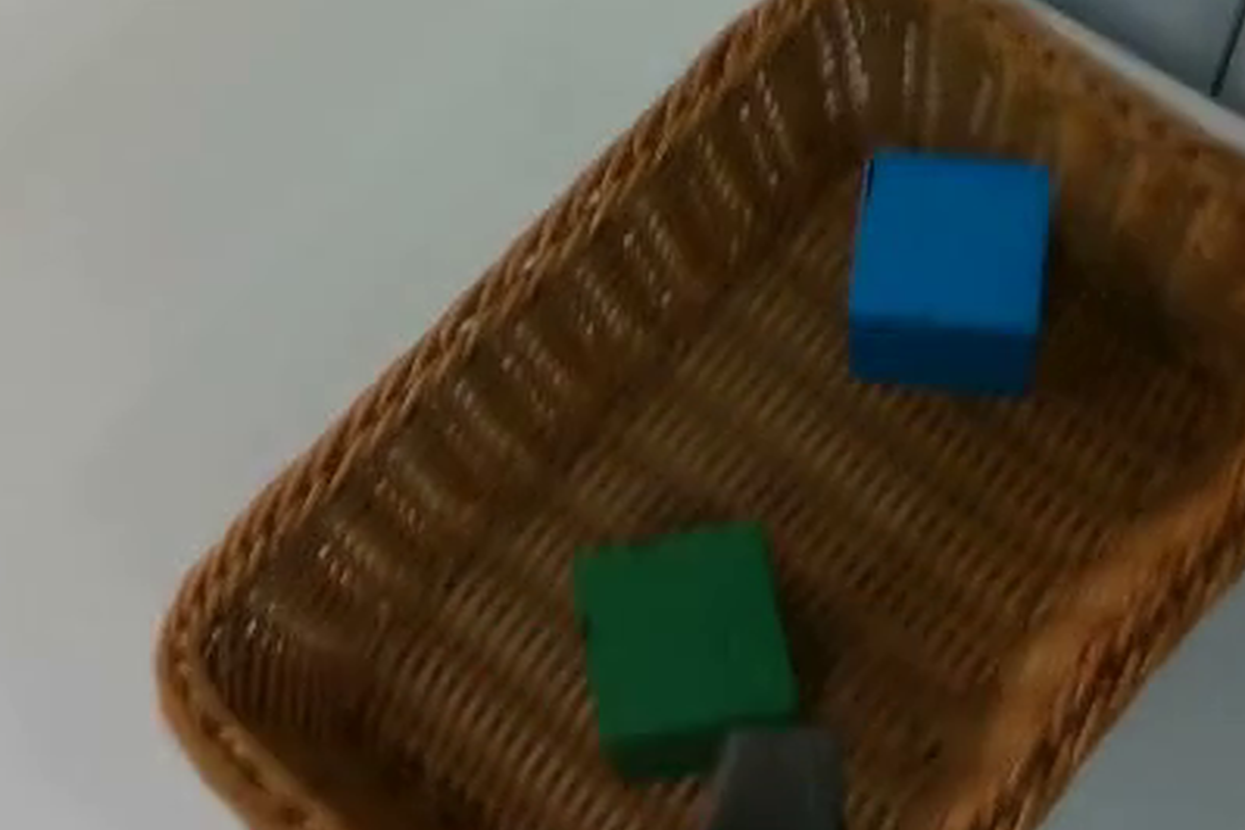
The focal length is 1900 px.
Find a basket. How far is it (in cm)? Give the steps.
Position in the image: (422, 379)
Endpoints: (497, 262), (1070, 778)
Size in pixels = sqrt((1070 - 497)**2 + (778 - 262)**2) = 771 px
Real size ~ 19.6 cm
Depth = focal length * real size / size in pixels = 1900 * 19.6 / 771 = 48.3 cm
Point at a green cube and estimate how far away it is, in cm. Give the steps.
Position in the image: (684, 644)
Endpoints: (661, 535), (708, 765)
Size in pixels = sqrt((708 - 661)**2 + (765 - 535)**2) = 235 px
Real size ~ 5.9 cm
Depth = focal length * real size / size in pixels = 1900 * 5.9 / 235 = 47.7 cm
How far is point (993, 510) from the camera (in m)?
0.523
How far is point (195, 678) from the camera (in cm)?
45.8
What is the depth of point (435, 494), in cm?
51.2
